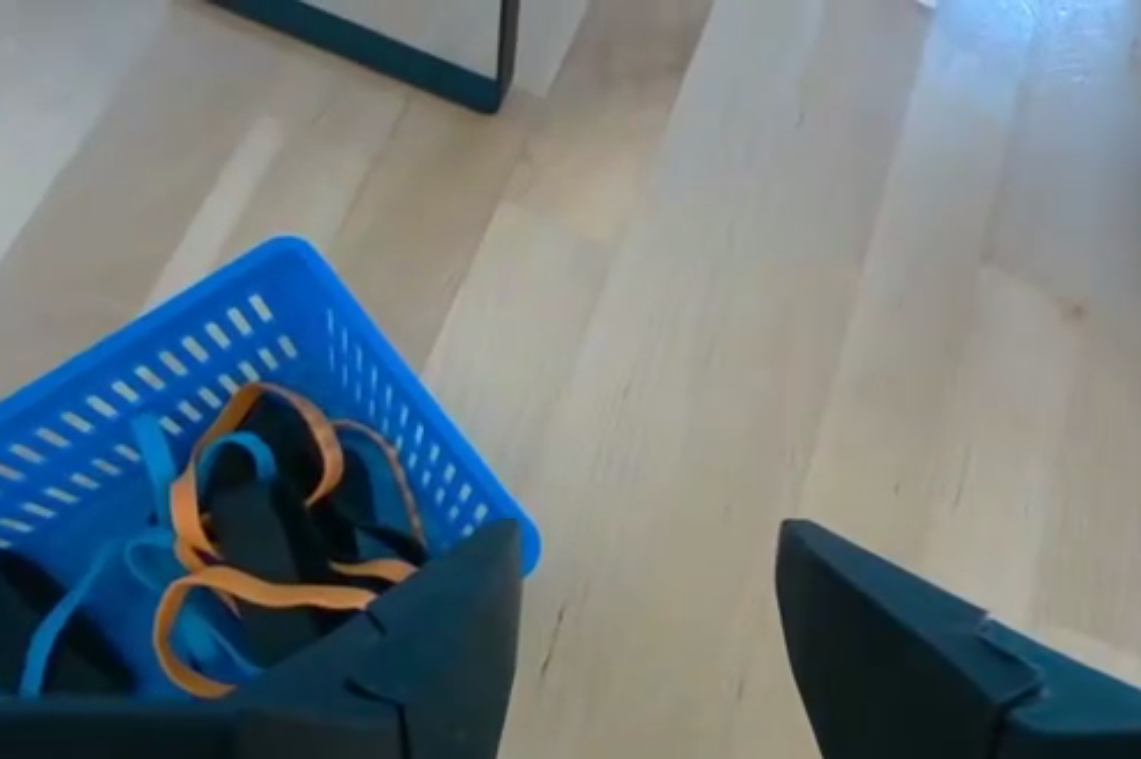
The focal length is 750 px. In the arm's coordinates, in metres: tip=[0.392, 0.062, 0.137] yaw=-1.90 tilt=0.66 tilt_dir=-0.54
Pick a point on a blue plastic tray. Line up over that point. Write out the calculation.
Blue plastic tray: pixel (28, 482)
Spot straight below the gripper: (542, 609)
Offset right in the picture ≈ -0.145 m
Offset up in the picture ≈ 0.031 m
Picture right, in the arm's axes = (cos(yaw), sin(yaw)) = (cos(-1.90), sin(-1.90)) = (-0.323, -0.946)
Picture up, in the arm's axes = (-sin(yaw), cos(yaw)) = (0.946, -0.323)
Move = offset right × picture right + offset up × picture up = -0.145 × (-0.323, -0.946) + 0.031 × (0.946, -0.323) = (0.076, 0.127) m
Target = tip + move = (0.392, 0.062) + (0.076, 0.127) = (0.468, 0.189) m
Distance to move = √(0.076² + 0.127²) = 0.148 m
Lined up to begin with (within 0.02 m)? 0.148 ≥ 0.02, so no
